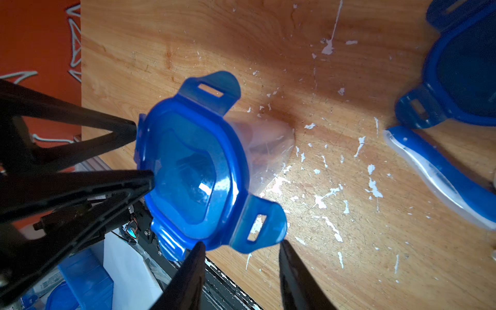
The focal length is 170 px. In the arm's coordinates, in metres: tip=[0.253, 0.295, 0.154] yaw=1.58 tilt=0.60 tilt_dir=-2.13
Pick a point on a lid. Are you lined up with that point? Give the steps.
Lid: at (202, 204)
Spot straight below the gripper: (300, 179)
Offset right in the picture ≈ -0.028 m
Offset up in the picture ≈ 0.019 m, ignoring height (the point only appears below the landing spot because of the viewpoint)
Picture right, in the arm's axes = (cos(yaw), sin(yaw)) = (cos(1.58), sin(1.58)) = (-0.009, 1.000)
Picture up, in the arm's axes = (-sin(yaw), cos(yaw)) = (-1.000, -0.009)
Move = offset right * picture right + offset up * picture up = -0.028 * (-0.009, 1.000) + 0.019 * (-1.000, -0.009) = (-0.019, -0.028) m
Goal = tip + move = (0.253, 0.295) + (-0.019, -0.028) = (0.234, 0.267) m
Length of the move = sqrt((-0.019)^2 + (-0.028)^2) = 0.034 m
Lined up (within 0.02 m)? 0.034 >= 0.02, so no
